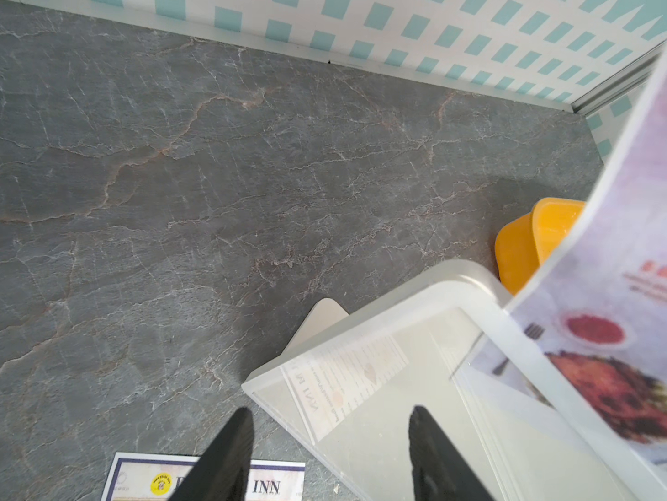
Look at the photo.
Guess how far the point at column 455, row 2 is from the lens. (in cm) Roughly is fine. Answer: ~40 centimeters
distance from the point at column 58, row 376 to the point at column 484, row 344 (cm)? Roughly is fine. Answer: ~27 centimeters
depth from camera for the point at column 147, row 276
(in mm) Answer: ~246 millimeters
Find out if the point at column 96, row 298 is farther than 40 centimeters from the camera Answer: Nope
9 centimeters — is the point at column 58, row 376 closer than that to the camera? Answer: Nope
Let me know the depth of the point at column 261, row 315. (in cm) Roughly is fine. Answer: ~27 centimeters
